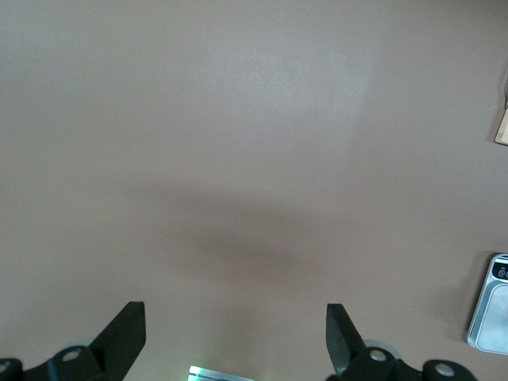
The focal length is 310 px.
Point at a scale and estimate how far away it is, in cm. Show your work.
Position in the image: (492, 318)
Edge pixels: (487, 270), (487, 352)
Apparent size = 352 - 270 = 82 px
Real size: about 16.3 cm
Depth = focal length * real size / apparent size = 310 * 16.3 / 82 = 61.6 cm
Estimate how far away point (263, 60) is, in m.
0.532
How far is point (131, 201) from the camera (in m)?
0.589
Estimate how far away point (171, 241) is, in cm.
60.4
